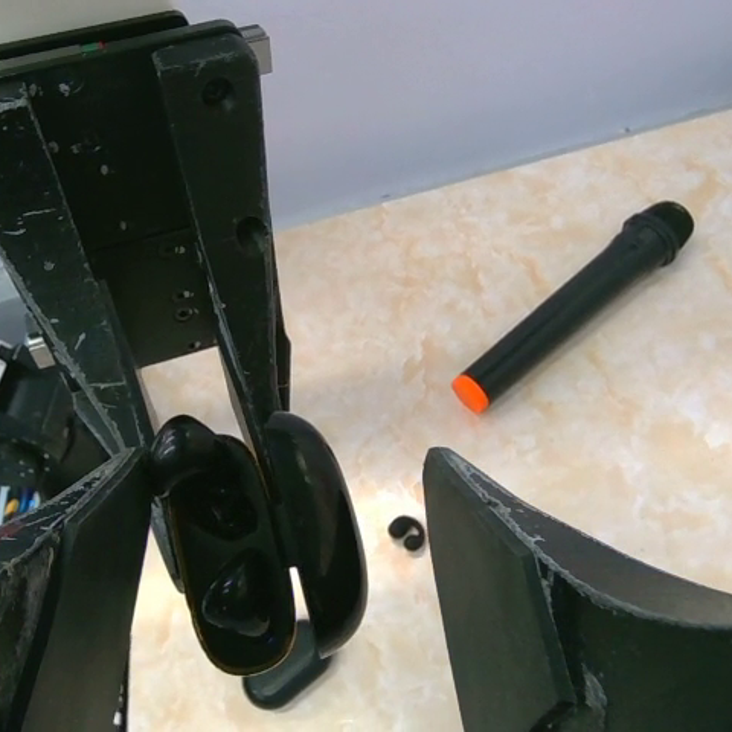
After a 7 centimeters push forward along its pointing axis, is the end effector still shy of the black earbud at pixel (407,529)? yes
Determine if the black earbud at pixel (407,529) is positioned left of the end effector. no
